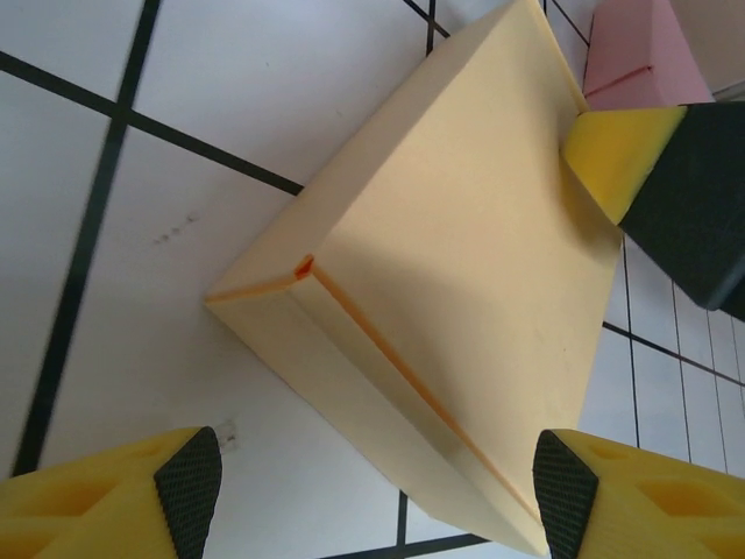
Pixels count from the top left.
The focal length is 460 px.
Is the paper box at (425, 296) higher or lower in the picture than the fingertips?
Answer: Higher
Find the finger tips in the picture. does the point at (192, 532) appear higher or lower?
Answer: Lower
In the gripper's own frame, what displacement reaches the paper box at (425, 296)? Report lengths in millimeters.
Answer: Right 11 millimeters, then up 25 millimeters, then forward 20 millimeters
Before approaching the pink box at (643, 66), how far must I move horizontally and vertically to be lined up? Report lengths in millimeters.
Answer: Right 158 millimeters, then up 66 millimeters
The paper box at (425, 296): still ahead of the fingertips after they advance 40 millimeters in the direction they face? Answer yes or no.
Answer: No
